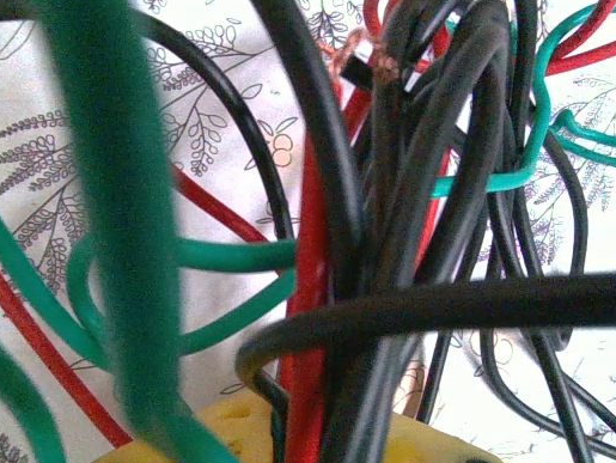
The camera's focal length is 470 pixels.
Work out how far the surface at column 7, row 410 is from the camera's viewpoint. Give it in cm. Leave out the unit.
8.8
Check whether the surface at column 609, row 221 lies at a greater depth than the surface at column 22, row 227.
yes
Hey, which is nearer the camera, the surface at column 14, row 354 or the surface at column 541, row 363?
surface at column 14, row 354
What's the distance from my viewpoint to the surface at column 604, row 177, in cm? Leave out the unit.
14.7
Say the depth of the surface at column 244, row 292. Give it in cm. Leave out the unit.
10.7
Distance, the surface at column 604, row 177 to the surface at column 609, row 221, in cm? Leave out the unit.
1.4
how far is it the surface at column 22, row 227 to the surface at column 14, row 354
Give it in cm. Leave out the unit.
2.7
